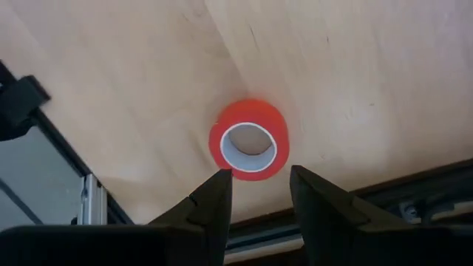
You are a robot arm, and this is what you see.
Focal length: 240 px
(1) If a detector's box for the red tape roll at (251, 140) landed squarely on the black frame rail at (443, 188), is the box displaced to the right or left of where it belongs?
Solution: Right.
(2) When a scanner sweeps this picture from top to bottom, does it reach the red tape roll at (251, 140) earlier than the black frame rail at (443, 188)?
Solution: Yes.
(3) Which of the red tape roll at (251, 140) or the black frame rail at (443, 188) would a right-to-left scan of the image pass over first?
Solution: The black frame rail.
